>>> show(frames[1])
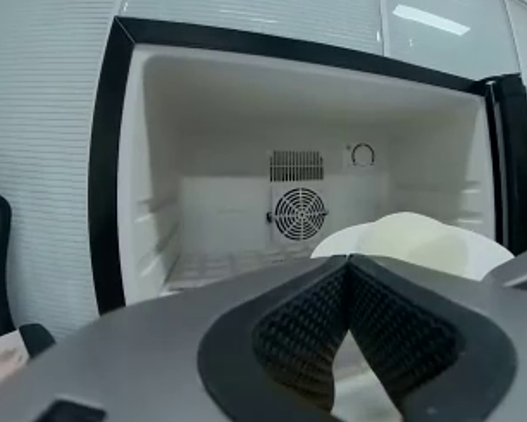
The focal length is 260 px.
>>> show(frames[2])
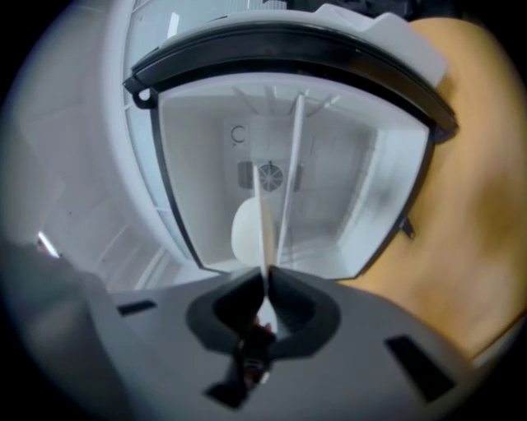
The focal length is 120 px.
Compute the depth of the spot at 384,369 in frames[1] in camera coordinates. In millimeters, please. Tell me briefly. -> 93 mm from the camera.
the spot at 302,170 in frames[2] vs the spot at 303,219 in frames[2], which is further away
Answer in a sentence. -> That's the spot at 303,219 in frames[2].
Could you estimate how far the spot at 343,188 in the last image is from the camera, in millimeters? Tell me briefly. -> Looks like 345 mm.
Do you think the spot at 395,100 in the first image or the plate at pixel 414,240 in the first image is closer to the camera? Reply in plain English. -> The plate at pixel 414,240 in the first image, I think.
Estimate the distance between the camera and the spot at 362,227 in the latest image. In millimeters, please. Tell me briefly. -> Roughly 259 mm from the viewpoint.
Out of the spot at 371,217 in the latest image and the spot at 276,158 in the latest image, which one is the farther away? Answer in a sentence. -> I think the spot at 276,158 in the latest image.
